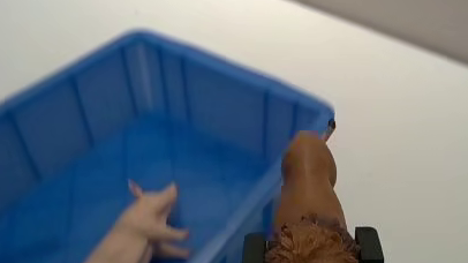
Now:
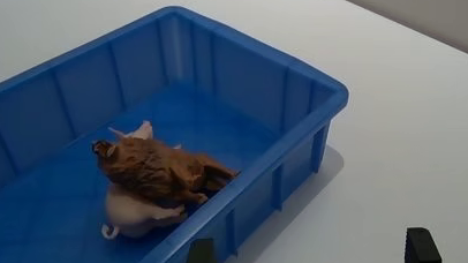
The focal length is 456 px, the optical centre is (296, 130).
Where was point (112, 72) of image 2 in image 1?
[76, 106]
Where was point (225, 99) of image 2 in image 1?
[201, 125]
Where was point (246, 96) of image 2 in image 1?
[223, 121]
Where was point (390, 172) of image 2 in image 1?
[380, 189]
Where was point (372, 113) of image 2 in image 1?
[355, 127]
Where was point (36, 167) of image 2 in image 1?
out of view
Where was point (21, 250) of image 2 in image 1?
out of view
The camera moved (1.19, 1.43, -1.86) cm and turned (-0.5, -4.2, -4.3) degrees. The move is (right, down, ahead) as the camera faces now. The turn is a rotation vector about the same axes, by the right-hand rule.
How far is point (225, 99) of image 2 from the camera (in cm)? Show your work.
Same point in image 1: (201, 125)
Lens distortion: small
With the camera's turn undone = (201, 125) rotated by (0.5, 4.2, 4.3) degrees = (236, 115)
Parallax in y = 115 - 99 = 16 px
Pixels from centre = 115 - 130 = -15 px
Depth = (focal length * move down - pixels from centre * move ahead) / parallax = (456 * 1.43 - (-15) * (-1.86)) / 16 = (652.08 - 27.9) / 16 = 624.18 / 16 = 39.0 cm
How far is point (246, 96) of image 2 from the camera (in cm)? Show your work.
Same point in image 1: (223, 121)
Lens distortion: small
With the camera's turn undone = (223, 121) rotated by (0.5, 4.2, 4.3) degrees = (258, 113)
Parallax in y = 113 - 96 = 17 px
Pixels from centre = 113 - 130 = -17 px
Depth = (focal length * move down - pixels from centre * move ahead) / parallax = (456 * 1.43 - (-17) * (-1.86)) / 17 = (652.08 - 31.62) / 17 = 620.46 / 17 = 36.5 cm
